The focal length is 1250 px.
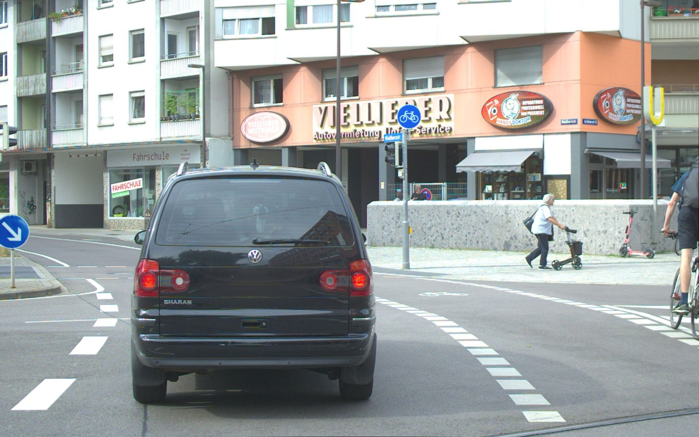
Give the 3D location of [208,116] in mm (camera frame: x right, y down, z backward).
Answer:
(-6020, -4217, -54240)

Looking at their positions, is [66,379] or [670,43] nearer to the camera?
[66,379]

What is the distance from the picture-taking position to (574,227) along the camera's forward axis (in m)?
28.7

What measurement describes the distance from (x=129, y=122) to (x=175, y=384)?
51280mm

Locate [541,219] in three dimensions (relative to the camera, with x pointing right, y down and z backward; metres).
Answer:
(4.52, 0.12, -28.99)

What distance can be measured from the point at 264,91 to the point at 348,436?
153 feet

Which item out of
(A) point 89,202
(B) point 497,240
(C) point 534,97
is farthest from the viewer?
(A) point 89,202

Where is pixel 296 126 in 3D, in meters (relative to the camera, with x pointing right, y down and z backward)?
(-2.11, -3.61, -52.02)

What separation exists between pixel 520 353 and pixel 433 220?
83.8ft

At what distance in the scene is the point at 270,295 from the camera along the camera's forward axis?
8.16 m

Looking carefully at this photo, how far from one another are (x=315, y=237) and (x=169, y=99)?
161 feet

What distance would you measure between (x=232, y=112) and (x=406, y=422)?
1840 inches

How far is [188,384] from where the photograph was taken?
349 inches

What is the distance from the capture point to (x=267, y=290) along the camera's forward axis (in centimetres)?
809

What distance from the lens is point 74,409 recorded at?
28.8 feet

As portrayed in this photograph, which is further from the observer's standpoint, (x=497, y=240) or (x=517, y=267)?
(x=497, y=240)

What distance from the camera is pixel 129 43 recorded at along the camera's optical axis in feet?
192

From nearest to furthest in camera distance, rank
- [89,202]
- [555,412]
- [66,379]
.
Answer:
[555,412] < [66,379] < [89,202]

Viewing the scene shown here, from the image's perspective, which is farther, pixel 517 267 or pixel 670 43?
pixel 670 43

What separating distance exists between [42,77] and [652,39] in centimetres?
3300

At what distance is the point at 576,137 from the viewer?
42.4m

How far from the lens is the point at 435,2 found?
1795 inches

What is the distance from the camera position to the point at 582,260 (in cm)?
2867
